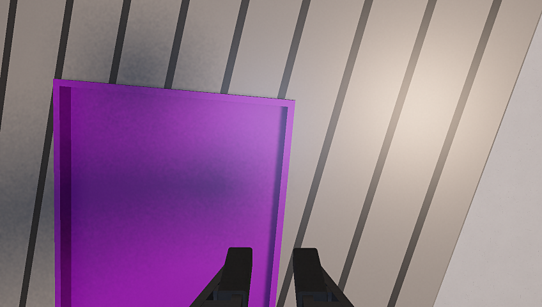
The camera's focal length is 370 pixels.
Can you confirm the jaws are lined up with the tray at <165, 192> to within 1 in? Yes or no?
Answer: No.
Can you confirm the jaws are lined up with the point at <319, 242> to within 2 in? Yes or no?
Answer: No.
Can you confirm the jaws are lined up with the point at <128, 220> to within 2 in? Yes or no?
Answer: No.
